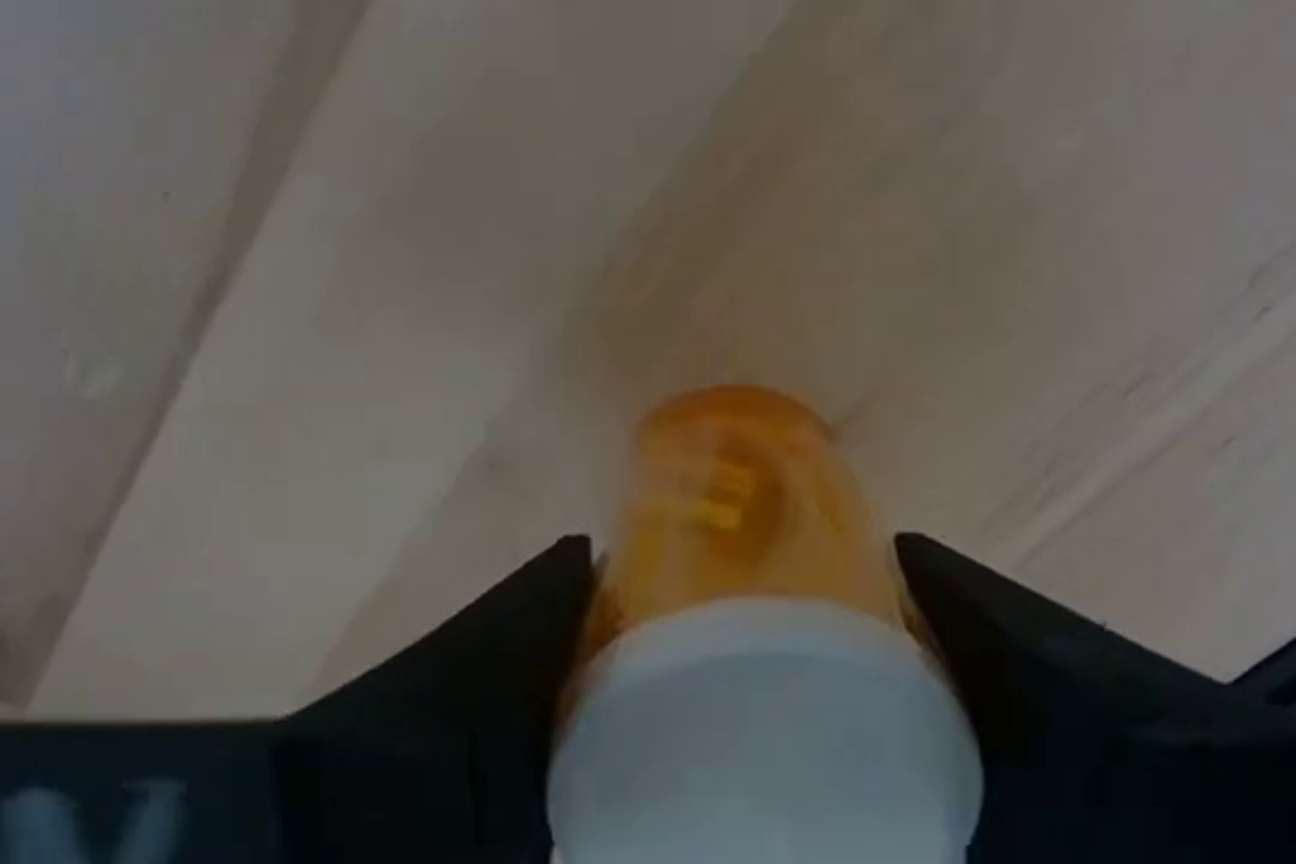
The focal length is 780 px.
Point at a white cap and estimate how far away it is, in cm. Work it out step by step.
Pixel: (771, 745)
Opposite edges: (565, 732), (970, 732)
Size in pixels = 970 - 565 = 405 px
Actual size: about 3.8 cm
Depth = focal length * actual size / size in pixels = 780 * 3.8 / 405 = 7.3 cm
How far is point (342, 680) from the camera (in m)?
0.160
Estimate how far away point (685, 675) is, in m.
0.068
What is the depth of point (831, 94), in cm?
10.7
